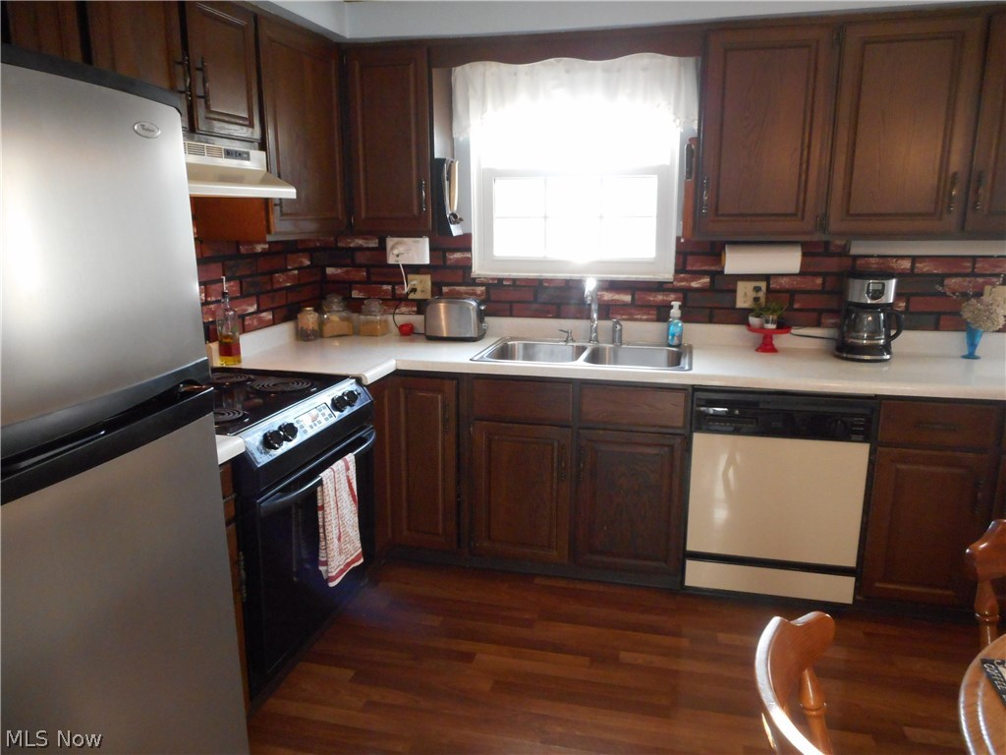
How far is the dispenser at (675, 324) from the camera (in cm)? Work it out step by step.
Endpoints: (675, 300), (675, 347)
Real span ≈ 20.2 cm
Span in the image = 347 − 300 = 47 px
Focal length ≈ 730 px
Distance from the camera = focal length × real span / span in the image = 730 × 20.2 / 47 = 313.7 cm
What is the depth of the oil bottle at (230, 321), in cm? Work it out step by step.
Endpoints: (223, 277), (230, 366)
Real span ≈ 33.8 cm
Span in the image = √((230 − 223)² + (366 − 277)²) = 89 px
Distance from the camera = focal length × real span / span in the image = 730 × 33.8 / 89 = 277.2 cm
